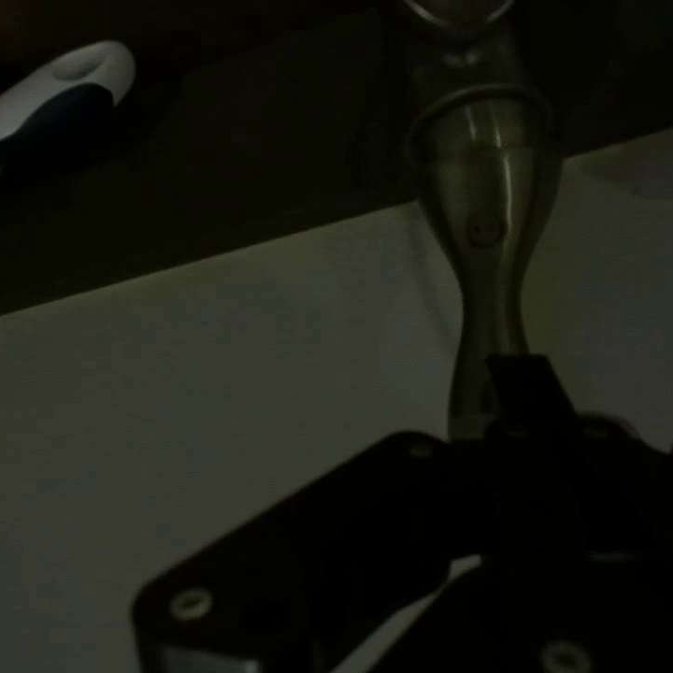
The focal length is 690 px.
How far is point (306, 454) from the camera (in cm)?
33.2
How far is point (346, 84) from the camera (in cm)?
35.0
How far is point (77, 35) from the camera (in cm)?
34.2
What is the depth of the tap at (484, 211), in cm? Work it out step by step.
Physical size ≈ 4.0 cm
Endpoints: (427, 220), (553, 201)
Size in pixels = √((553 - 427)² + (220 - 201)²) = 127 px
Distance = focal length × physical size / size in pixels = 690 × 4.0 / 127 = 21.7 cm
